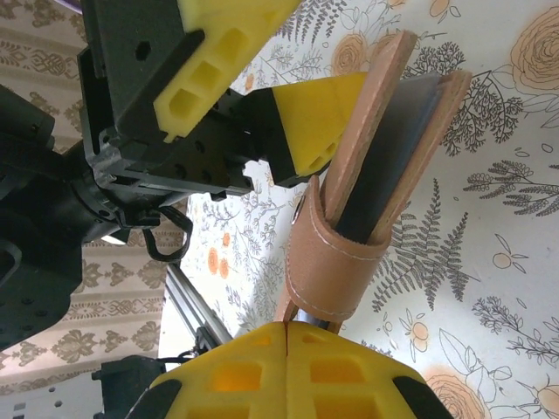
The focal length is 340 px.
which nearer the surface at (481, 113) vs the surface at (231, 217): the surface at (481, 113)
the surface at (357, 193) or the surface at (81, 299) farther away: the surface at (81, 299)
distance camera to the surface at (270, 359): 2.8in
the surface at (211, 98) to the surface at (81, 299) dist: 25.5in
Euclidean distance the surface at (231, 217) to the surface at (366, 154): 15.0in
